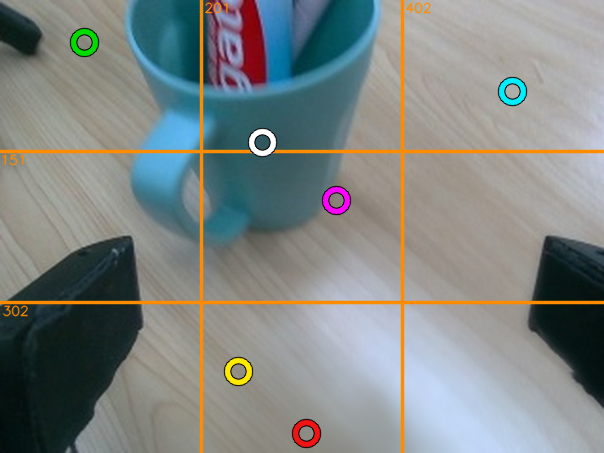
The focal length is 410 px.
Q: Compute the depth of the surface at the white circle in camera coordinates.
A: roughly 14.1 cm
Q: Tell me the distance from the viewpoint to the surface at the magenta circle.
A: roughly 22.0 cm
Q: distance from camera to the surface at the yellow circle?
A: roughly 18.0 cm
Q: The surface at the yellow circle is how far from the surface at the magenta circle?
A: roughly 9.8 cm
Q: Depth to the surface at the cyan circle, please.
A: roughly 25.6 cm
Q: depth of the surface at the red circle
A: roughly 16.8 cm
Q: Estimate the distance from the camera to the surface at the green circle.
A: roughly 28.3 cm
